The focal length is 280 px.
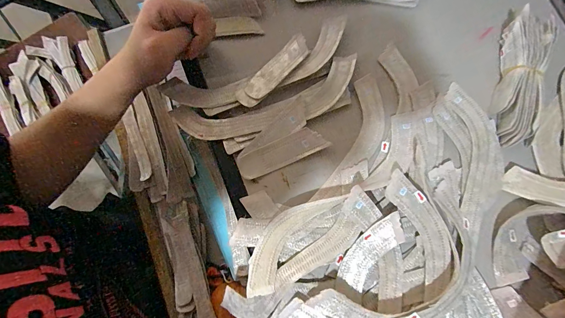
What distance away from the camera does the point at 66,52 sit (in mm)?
681

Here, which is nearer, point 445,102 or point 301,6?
point 445,102

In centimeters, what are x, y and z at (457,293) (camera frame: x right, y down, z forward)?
(14.7, 11.3, 23.5)

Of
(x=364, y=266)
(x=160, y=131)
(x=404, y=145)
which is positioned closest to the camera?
(x=364, y=266)

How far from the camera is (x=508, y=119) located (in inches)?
11.09

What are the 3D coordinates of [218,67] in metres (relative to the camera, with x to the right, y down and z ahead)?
(-0.075, -0.108, 0.330)

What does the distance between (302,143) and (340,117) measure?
5.3 centimetres

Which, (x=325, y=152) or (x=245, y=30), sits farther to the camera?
(x=245, y=30)

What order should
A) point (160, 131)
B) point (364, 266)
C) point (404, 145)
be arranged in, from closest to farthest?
point (364, 266), point (404, 145), point (160, 131)

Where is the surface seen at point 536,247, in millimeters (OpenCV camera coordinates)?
(240, 84, 266)

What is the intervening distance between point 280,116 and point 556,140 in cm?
28.9

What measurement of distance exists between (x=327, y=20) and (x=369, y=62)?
0.07 m

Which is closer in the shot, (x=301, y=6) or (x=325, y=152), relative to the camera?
(x=325, y=152)

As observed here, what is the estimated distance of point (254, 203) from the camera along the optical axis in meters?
0.28

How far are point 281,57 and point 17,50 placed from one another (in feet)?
2.35

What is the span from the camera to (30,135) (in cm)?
30.6

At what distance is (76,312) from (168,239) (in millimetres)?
141

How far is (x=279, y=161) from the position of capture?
0.969 feet

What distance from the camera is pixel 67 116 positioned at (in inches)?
12.13

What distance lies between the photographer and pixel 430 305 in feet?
0.76

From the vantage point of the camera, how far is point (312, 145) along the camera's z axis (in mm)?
296

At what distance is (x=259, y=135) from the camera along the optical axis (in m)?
0.30

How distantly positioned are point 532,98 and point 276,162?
0.26 m
